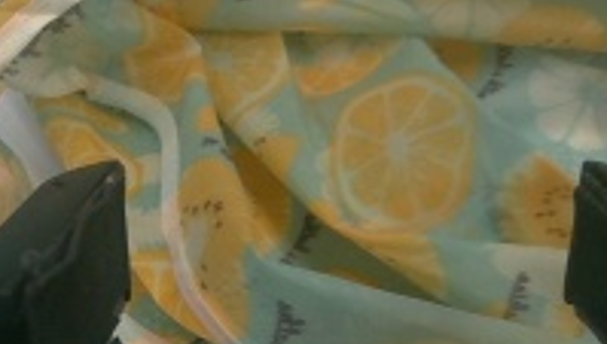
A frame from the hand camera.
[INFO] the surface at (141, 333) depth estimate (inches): 7.5
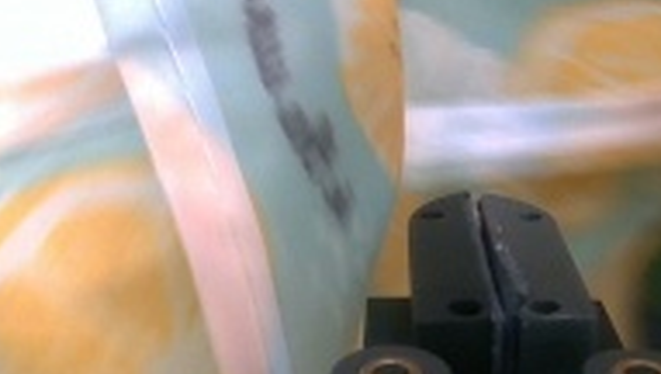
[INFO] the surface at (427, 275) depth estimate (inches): 3.6
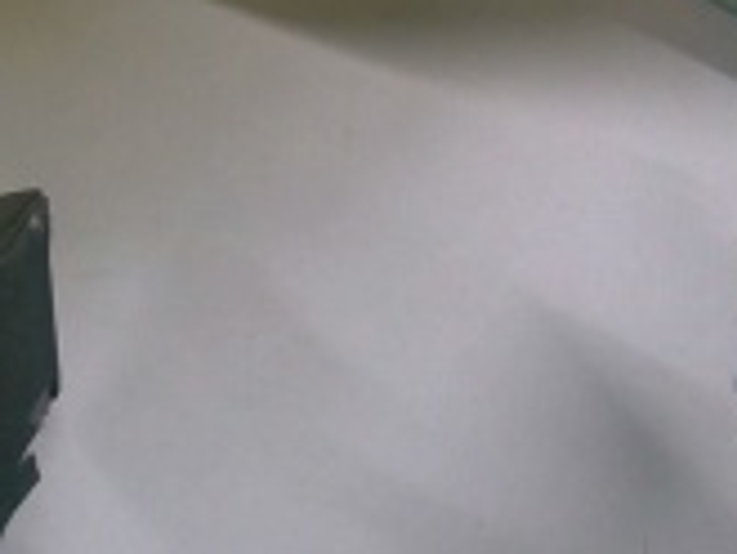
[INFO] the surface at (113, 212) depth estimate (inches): 5.0
